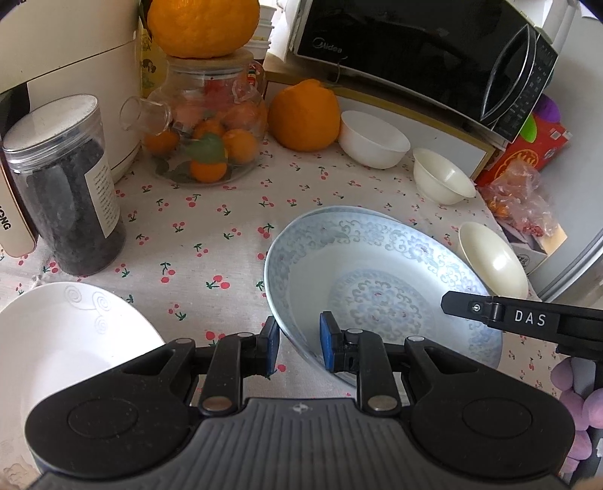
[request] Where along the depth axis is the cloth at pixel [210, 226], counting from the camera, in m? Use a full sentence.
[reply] The distance between the lens and the cloth at pixel [210, 226] is 0.231 metres.
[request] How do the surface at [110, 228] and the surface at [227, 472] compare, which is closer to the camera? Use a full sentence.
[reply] Looking at the surface at [110, 228] and the surface at [227, 472], the camera sits closer to the surface at [227, 472].
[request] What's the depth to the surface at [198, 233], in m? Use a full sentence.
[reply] The surface at [198, 233] lies at roughly 0.224 metres from the camera.
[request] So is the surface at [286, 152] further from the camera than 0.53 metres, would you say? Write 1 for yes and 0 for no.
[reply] 0
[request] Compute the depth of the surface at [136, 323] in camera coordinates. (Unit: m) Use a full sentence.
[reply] From the viewpoint of this photo, the surface at [136, 323] is 0.139 metres away.
